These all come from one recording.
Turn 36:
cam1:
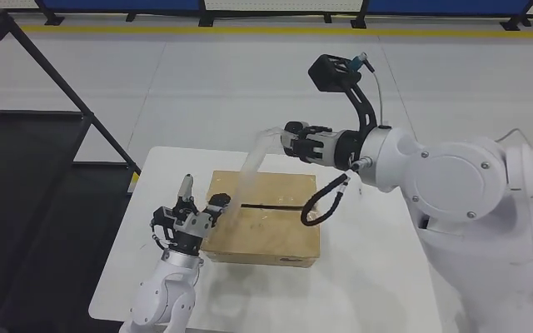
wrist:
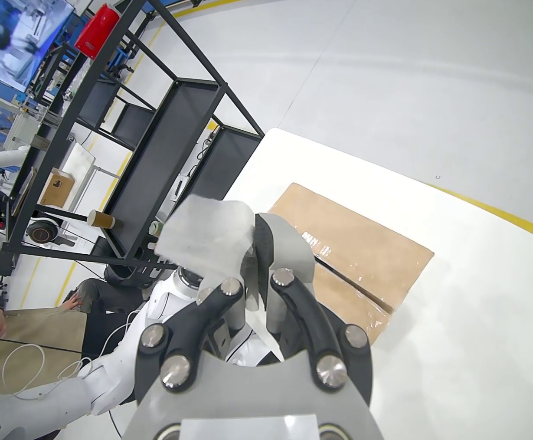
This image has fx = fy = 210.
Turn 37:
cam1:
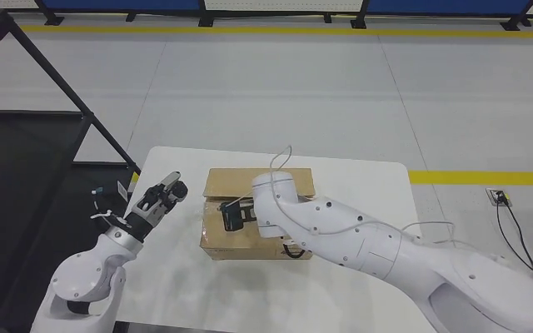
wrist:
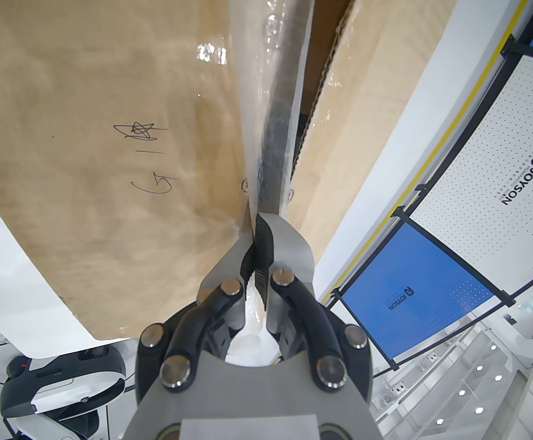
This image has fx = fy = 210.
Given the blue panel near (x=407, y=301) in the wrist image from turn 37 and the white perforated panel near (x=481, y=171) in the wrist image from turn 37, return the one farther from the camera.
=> Looking at the blue panel near (x=407, y=301) in the wrist image from turn 37 and the white perforated panel near (x=481, y=171) in the wrist image from turn 37, the one further back is the blue panel.
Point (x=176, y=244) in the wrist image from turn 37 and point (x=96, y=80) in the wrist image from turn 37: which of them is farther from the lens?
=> Between point (x=96, y=80) in the wrist image from turn 37 and point (x=176, y=244) in the wrist image from turn 37, the one that lies farther from the camera is point (x=176, y=244) in the wrist image from turn 37.
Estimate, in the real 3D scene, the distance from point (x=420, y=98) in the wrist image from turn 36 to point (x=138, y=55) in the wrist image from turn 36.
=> Measured point to point, point (x=420, y=98) in the wrist image from turn 36 and point (x=138, y=55) in the wrist image from turn 36 are 430.1 centimetres apart.
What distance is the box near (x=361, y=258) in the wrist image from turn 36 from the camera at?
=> Looking through the camera, the box near (x=361, y=258) in the wrist image from turn 36 is about 37.6 centimetres away.
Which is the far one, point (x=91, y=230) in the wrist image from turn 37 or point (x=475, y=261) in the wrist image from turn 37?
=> Out of point (x=91, y=230) in the wrist image from turn 37 and point (x=475, y=261) in the wrist image from turn 37, the one further from the camera is point (x=475, y=261) in the wrist image from turn 37.
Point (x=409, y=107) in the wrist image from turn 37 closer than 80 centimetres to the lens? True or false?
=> false
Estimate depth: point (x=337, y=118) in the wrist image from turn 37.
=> The photo places point (x=337, y=118) in the wrist image from turn 37 at a depth of 12.1 centimetres.
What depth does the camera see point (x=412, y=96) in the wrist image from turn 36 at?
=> From where the picture was taken, point (x=412, y=96) in the wrist image from turn 36 is about 117.4 centimetres away.
